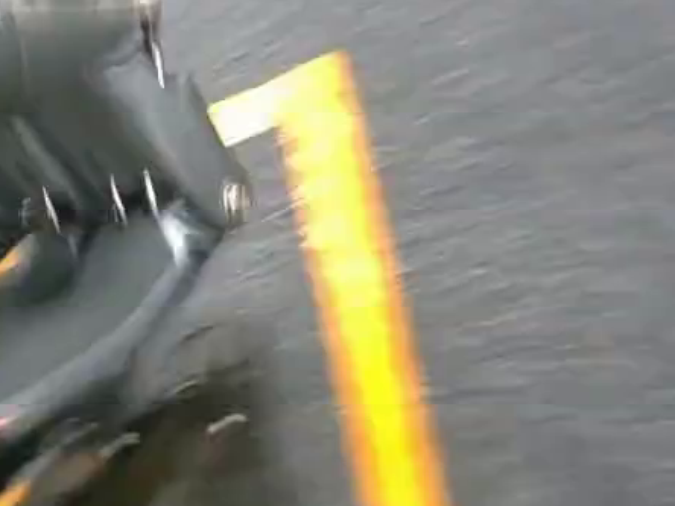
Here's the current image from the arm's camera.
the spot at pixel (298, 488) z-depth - 64.0 centimetres
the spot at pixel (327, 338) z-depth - 68.0 centimetres
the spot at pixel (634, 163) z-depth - 66.0 centimetres
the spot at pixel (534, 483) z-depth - 60.7 centimetres
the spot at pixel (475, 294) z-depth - 66.5 centimetres
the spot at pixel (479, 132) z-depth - 70.5 centimetres
